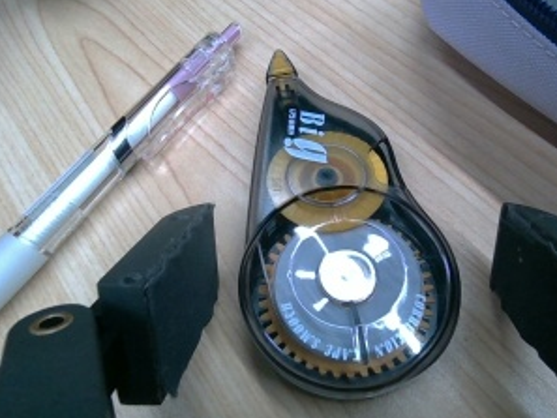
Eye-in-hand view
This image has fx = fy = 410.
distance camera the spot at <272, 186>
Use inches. about 3.7 in
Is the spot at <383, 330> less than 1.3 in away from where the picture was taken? no
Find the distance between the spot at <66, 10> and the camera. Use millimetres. about 168 mm
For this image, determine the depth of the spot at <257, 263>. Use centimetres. about 8.6 cm
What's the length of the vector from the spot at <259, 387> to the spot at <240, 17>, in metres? about 0.131 m
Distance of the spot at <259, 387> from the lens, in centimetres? about 9.3 cm
